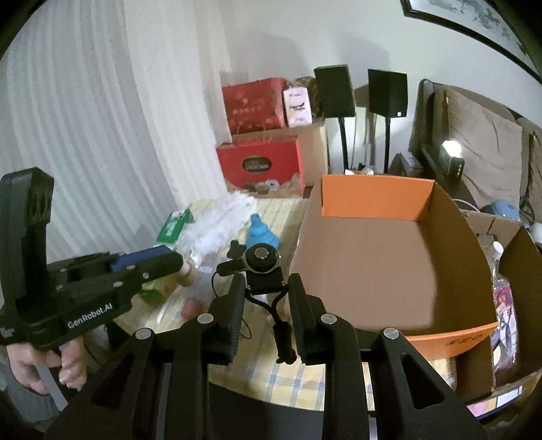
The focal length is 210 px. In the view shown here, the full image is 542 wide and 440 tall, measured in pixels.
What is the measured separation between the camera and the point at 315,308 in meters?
0.089

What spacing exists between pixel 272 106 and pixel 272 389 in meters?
0.804

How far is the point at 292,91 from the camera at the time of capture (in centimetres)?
67.7

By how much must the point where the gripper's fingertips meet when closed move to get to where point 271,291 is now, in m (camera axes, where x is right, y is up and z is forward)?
(0.003, -0.004, -0.006)

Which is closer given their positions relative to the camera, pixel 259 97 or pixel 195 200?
pixel 195 200

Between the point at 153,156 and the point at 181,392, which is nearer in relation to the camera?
the point at 181,392

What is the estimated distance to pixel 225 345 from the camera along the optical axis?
69 millimetres

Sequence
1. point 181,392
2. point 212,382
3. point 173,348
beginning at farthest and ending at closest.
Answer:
point 212,382 → point 173,348 → point 181,392

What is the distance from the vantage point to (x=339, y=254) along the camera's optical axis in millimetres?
335

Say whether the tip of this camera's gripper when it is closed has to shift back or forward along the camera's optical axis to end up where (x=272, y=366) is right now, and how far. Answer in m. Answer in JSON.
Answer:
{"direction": "forward", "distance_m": 0.083}

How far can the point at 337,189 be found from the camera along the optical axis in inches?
14.77

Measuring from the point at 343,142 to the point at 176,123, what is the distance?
2.388 feet

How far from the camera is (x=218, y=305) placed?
9.1cm

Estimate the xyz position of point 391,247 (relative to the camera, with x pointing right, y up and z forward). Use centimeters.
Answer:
(22.2, -3.9, 31.9)

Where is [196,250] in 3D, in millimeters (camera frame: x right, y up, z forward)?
(-121, -45, 351)

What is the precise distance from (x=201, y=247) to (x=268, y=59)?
1058 millimetres

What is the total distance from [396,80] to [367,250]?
31.26 inches

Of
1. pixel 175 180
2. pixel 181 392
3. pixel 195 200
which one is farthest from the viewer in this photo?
pixel 195 200

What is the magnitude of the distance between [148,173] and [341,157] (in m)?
0.955

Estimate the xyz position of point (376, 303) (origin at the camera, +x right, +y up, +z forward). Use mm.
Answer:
(156, -110, 249)

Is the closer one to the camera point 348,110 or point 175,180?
point 175,180

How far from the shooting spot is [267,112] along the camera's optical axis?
2.301 feet

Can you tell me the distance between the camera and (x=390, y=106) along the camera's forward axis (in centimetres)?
66.5

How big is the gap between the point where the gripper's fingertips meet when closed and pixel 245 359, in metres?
0.167

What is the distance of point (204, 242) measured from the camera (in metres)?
0.357

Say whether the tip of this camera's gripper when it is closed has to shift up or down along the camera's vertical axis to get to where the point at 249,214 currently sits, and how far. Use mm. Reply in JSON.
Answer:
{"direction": "up", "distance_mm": 59}

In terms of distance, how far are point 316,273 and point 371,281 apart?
0.089 m
